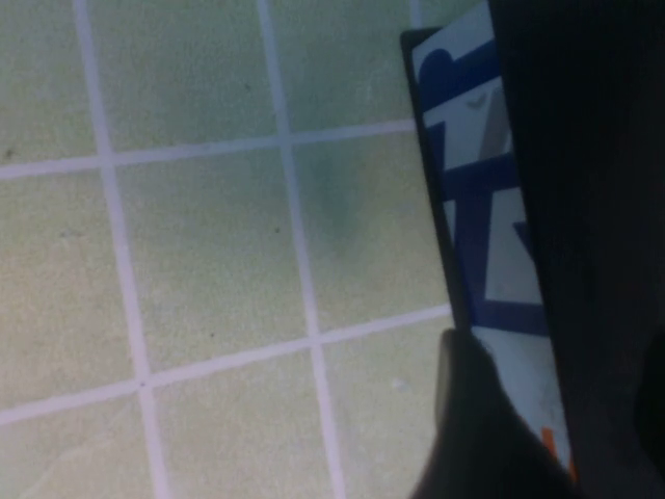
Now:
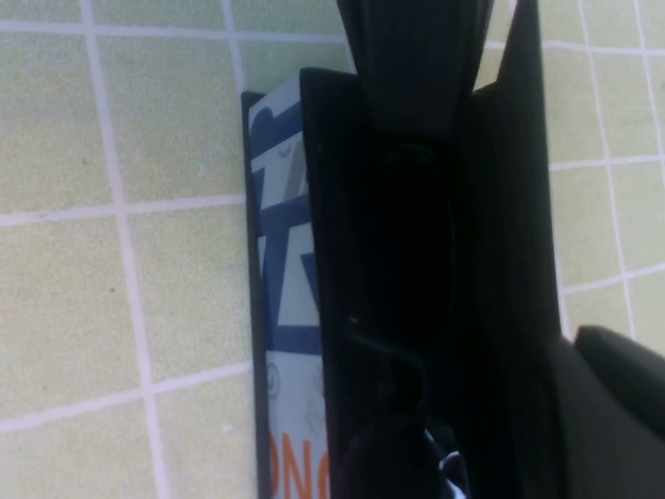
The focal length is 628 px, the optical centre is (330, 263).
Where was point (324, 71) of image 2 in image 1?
moved
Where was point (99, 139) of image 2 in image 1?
[261, 60]
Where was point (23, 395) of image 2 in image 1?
[191, 342]
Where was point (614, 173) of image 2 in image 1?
out of view
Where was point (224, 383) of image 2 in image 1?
[394, 335]
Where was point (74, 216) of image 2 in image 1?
[237, 148]
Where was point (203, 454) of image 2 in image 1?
[372, 411]
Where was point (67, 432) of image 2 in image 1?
[234, 383]
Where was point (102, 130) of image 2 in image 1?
[264, 49]
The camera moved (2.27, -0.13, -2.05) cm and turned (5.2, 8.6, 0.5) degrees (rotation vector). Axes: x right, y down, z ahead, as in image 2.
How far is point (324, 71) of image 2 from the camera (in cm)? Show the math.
Same point in image 1: it moved, so can't triangulate
Depth ≈ 16.9 cm
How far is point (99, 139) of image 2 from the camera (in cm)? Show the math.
Same point in image 1: (261, 60)
Lens distortion: small
With the camera's turn undone = (261, 60) rotated by (-5.2, -8.6, -0.5) degrees = (165, 118)
Parallax in x = 165 − 99 = 66 px
Pixels from centre = 165 − 330 = -165 px
Depth = (focal length × move right − pixels from centre × move ahead) / parallax = (628 × 2.27 − (-165) × (-2.05)) / 66 = (1425.56 − 338.25) / 66 = 1087.31 / 66 = 16.5 cm
